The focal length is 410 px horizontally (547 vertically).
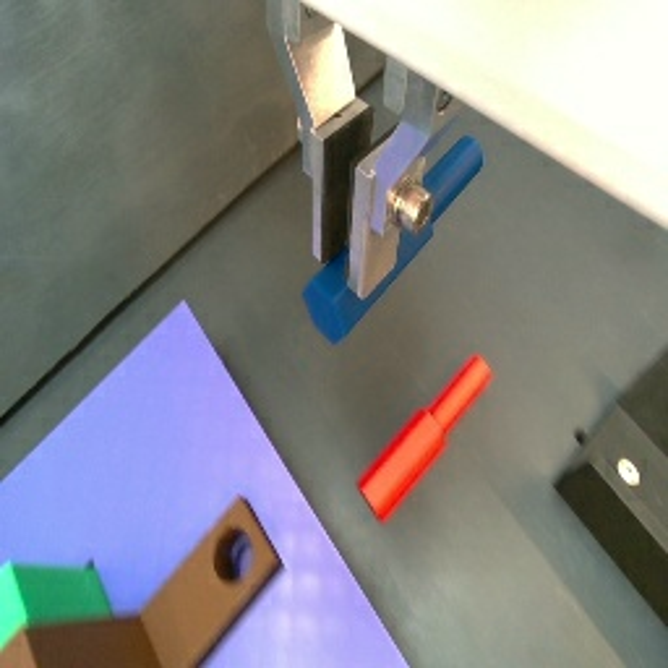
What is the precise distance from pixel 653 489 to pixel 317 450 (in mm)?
200

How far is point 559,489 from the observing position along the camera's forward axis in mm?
244

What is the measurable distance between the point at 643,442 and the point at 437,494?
126mm

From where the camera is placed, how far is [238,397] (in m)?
0.228

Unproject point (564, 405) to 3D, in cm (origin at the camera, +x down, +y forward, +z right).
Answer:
(3.4, 26.3, 15.5)

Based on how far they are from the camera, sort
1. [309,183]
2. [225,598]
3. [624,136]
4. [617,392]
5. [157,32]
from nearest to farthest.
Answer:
[624,136], [225,598], [617,392], [157,32], [309,183]

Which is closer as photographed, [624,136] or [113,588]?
[624,136]

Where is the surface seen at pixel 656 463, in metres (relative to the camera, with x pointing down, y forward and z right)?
(0.056, 0.241, 0.196)

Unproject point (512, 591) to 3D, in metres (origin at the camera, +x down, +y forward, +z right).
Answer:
(0.110, 0.233, 0.107)

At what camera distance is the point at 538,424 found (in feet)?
0.857

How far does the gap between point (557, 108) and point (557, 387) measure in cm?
24.2

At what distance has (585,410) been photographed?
0.856 ft

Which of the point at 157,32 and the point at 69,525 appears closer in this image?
the point at 69,525

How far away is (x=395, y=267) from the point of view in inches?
6.97

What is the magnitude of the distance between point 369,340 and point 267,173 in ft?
0.477

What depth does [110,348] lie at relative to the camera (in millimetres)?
308

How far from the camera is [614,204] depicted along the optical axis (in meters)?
0.307

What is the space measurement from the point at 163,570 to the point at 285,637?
0.067 metres

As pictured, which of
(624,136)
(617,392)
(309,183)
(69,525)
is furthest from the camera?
(309,183)

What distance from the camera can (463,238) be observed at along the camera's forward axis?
0.310 metres

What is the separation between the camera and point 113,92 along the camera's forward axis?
0.284 meters

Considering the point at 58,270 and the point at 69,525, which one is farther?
the point at 58,270

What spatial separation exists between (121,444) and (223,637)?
0.316ft
